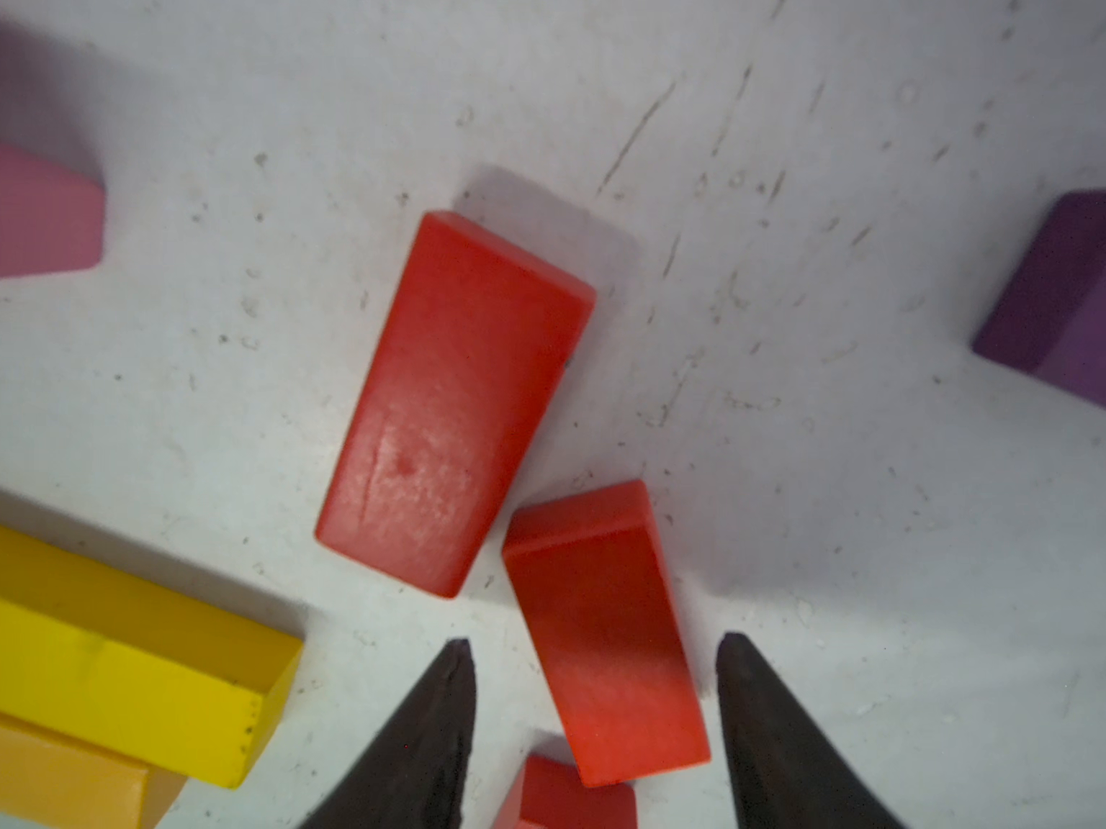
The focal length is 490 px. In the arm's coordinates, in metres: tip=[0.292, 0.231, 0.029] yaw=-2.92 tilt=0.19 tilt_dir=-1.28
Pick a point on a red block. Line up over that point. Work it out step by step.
Red block: at (594, 578)
Spot straight below the gripper: (595, 659)
Offset right in the image: about 0.000 m
Offset up in the image: about 0.017 m
Image right, in the arm's axes = (cos(yaw), sin(yaw)) = (cos(-2.92), sin(-2.92)) = (-0.976, -0.220)
Image up, in the arm's axes = (-sin(yaw), cos(yaw)) = (0.220, -0.976)
Move = offset right * image right + offset up * image up = 0.000 * (-0.976, -0.220) + 0.017 * (0.220, -0.976) = (0.004, -0.017) m
Goal = tip + move = (0.292, 0.231) + (0.004, -0.017) = (0.296, 0.214) m
Distance to move = sqrt(0.004^2 + (-0.017)^2) = 0.017 m
Lined up to begin with (within 0.02 m)? 0.017 < 0.02, so yes
